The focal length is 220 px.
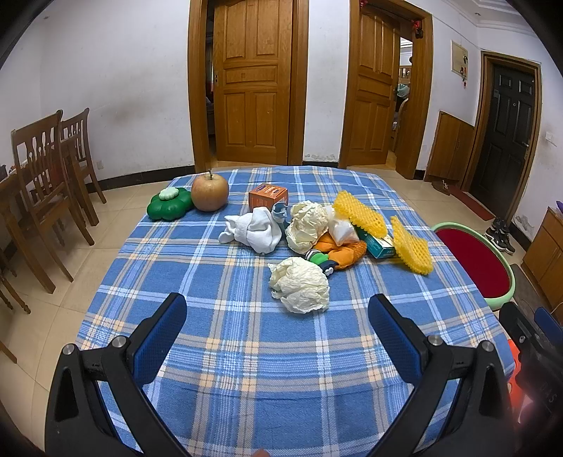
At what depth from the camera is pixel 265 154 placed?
2.105 meters

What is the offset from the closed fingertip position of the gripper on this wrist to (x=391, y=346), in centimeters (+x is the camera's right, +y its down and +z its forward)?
(5.0, 1.6, -5.4)

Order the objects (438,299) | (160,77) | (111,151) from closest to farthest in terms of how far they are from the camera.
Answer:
(438,299) → (160,77) → (111,151)

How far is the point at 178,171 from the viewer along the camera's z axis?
71.95 inches

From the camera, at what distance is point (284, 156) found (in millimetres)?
2075

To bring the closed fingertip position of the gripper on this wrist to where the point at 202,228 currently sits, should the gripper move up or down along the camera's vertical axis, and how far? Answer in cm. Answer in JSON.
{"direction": "up", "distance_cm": 4.2}

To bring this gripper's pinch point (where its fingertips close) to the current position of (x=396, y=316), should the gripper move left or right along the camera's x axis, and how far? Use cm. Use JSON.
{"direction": "right", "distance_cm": 5.2}

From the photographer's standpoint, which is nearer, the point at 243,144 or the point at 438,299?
the point at 438,299

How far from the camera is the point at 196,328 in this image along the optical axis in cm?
19.1

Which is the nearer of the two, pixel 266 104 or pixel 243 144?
pixel 266 104

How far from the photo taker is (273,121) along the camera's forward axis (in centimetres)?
188.6

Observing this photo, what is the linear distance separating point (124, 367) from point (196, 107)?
6.399 ft

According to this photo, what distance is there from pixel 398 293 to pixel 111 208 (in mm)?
2060

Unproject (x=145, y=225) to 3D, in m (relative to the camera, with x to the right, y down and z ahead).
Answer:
(-0.236, -0.013, 0.332)

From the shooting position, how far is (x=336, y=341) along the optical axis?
185 millimetres

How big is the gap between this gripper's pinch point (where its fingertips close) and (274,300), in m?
0.104

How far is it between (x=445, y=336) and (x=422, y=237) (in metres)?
0.201

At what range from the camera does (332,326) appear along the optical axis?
0.200 m

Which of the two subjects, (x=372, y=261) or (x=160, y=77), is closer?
(x=372, y=261)

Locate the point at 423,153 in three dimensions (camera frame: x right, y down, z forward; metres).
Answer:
(1.641, -0.894, 1.937)

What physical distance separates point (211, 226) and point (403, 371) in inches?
12.61

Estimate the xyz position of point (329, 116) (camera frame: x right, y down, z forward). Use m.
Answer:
(0.445, -1.018, 1.674)

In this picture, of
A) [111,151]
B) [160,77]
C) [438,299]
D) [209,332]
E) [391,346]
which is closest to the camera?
[391,346]

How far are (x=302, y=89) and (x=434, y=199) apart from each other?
1.629 m

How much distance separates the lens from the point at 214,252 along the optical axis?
0.936 feet

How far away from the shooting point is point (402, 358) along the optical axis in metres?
0.065

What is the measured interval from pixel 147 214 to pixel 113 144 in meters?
1.966
